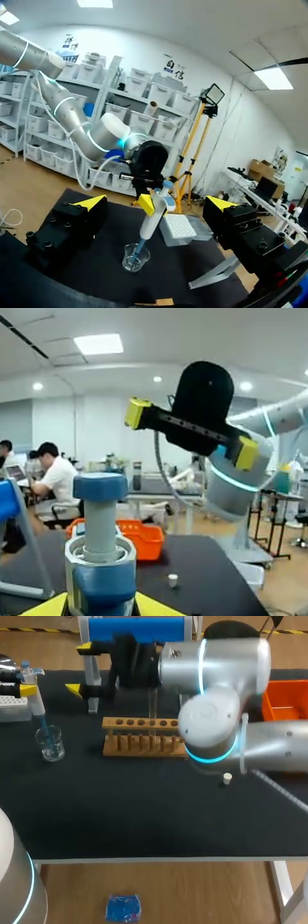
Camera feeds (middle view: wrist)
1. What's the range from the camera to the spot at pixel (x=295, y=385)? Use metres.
4.318 m
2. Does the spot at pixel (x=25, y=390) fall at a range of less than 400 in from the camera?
yes
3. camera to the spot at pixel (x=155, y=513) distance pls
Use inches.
131.4 in
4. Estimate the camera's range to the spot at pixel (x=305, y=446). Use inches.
231.4 in
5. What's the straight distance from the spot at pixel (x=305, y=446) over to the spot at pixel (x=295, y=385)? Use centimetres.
221.2 cm
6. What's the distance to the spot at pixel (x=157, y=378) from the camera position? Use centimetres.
467.6 cm
